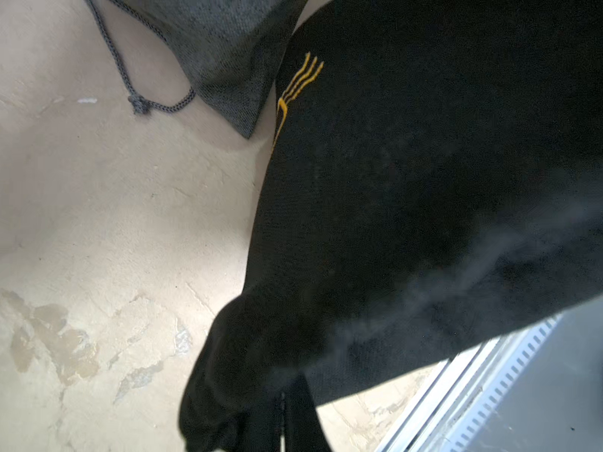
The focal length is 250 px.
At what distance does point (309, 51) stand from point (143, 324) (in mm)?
198

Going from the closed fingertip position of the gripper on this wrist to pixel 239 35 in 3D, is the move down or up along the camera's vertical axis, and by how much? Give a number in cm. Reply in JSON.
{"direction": "up", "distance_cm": 13.1}

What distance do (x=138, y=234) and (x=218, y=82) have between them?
0.105 m

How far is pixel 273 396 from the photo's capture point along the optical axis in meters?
0.066

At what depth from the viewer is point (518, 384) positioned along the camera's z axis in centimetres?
33.7

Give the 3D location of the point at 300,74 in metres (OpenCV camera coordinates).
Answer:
(-0.001, -0.077, 0.136)

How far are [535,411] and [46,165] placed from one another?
57.4 cm

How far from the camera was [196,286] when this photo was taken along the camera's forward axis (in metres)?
0.182

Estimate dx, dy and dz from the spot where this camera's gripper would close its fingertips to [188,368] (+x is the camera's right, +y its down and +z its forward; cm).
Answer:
(-8.2, 5.5, 9.7)

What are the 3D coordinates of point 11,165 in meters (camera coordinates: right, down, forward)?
(-0.165, -0.032, 0.133)

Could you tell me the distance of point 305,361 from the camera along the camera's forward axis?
2.48 inches

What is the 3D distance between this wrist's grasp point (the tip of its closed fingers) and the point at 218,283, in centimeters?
10.7

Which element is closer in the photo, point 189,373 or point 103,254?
point 103,254

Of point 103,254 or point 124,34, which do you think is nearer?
point 124,34

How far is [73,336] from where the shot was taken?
16.2cm

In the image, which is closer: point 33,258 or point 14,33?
point 14,33

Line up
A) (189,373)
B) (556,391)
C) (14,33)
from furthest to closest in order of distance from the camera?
(556,391) → (189,373) → (14,33)

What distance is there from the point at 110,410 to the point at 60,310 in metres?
0.082

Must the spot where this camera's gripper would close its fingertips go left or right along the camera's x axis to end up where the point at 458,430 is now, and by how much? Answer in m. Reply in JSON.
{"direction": "right", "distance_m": 0.192}

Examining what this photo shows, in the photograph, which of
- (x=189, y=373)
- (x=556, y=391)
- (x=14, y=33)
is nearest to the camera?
(x=14, y=33)

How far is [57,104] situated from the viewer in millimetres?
134

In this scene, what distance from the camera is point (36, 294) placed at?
0.493 ft

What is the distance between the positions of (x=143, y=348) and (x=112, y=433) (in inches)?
2.71

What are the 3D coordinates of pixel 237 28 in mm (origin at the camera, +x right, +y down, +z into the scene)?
(-29, -84, 111)

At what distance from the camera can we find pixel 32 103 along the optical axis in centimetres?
13.0

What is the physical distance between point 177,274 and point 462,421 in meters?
0.363

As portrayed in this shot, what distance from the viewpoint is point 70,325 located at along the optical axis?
16.0 cm
